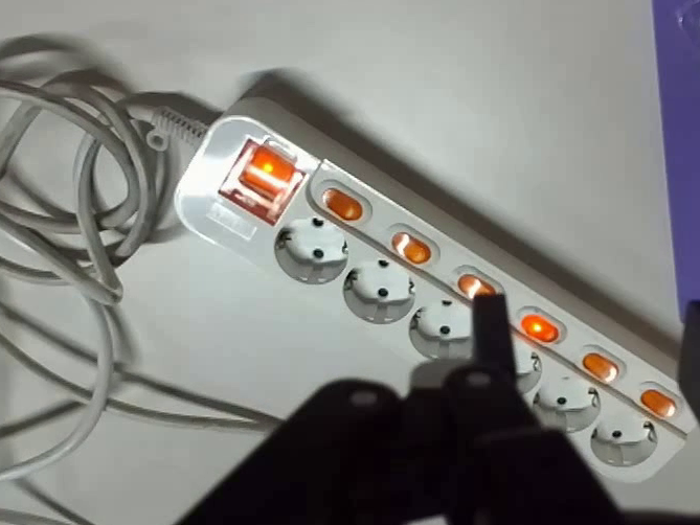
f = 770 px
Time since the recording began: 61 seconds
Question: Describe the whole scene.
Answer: A white power strip with round sockets and orange switches lies diagonally on a pale surface, with a loosely coiled grey cable to its left. Dark gripper parts reach in from the bottom, and a purple area shows along the right edge.

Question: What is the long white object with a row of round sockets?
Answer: A power strip.

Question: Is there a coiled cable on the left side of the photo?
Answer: Yes, a loosely coiled cable lies on the left side.

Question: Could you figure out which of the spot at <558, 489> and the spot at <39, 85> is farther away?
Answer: Between the spot at <558, 489> and the spot at <39, 85>, the more distant from the lens is the spot at <39, 85>.

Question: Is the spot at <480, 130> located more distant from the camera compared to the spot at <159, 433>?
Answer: No.

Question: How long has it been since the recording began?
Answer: It has been 61 seconds since the recording began.

